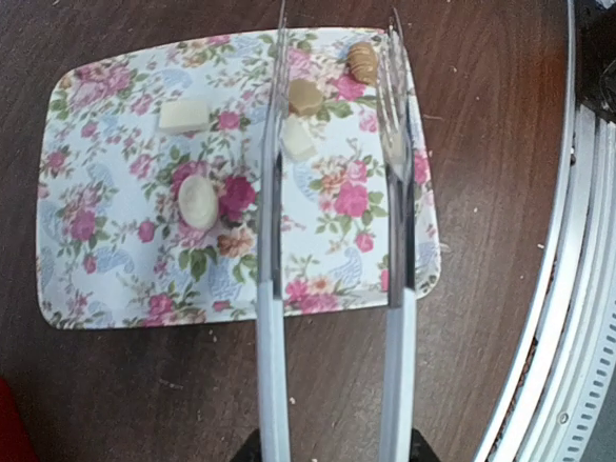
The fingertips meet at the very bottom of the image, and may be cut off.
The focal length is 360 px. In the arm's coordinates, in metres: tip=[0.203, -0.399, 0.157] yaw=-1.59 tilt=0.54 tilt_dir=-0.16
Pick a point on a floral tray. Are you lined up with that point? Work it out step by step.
Floral tray: at (122, 263)
Going straight down, the gripper lands at: (317, 364)
Gap right in the image ≈ -0.141 m
Gap up in the image ≈ 0.066 m
Image right, in the arm's axes = (cos(yaw), sin(yaw)) = (cos(-1.59), sin(-1.59)) = (-0.019, -1.000)
Image up, in the arm's axes = (-sin(yaw), cos(yaw)) = (1.000, -0.019)
Move = gap right × image right + gap up × image up = -0.141 × (-0.019, -1.000) + 0.066 × (1.000, -0.019) = (0.069, 0.140) m
New position = tip + move = (0.203, -0.399) + (0.069, 0.140) = (0.272, -0.259) m
Distance to move = √(0.069² + 0.140²) = 0.156 m
Lined up (within 0.02 m)? 0.156 ≥ 0.02, so no
